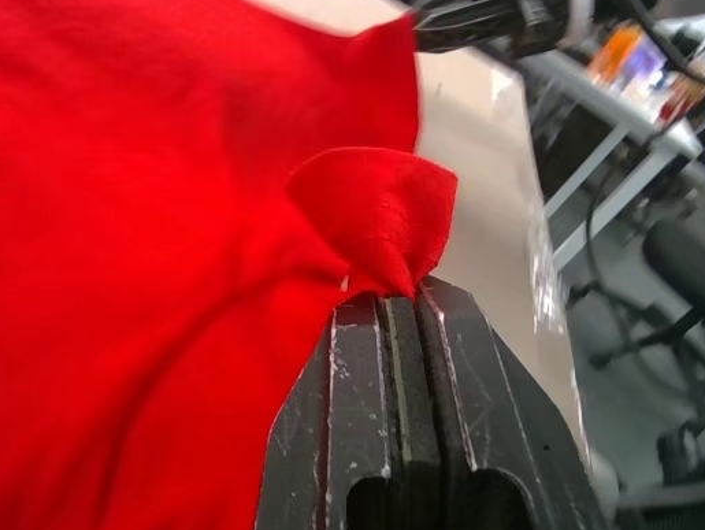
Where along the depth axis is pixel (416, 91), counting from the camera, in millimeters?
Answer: Looks like 339 millimeters.
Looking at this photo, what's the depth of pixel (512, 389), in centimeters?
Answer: It's roughly 6.3 centimeters from the lens.
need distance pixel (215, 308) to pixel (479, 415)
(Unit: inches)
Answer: Just about 5.4 inches.
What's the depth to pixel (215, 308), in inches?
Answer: Pixel (215, 308) sits about 7.2 inches away.
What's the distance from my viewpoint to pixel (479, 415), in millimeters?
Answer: About 59 millimeters from the camera.
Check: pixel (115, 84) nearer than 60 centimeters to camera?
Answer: Yes
